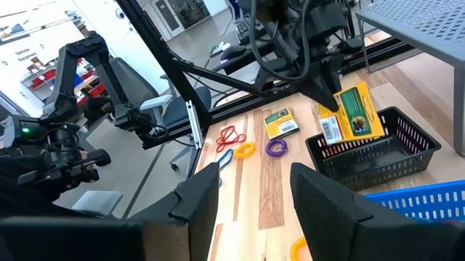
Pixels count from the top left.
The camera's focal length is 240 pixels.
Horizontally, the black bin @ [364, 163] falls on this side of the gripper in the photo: right
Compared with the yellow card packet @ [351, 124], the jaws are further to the left in the image.
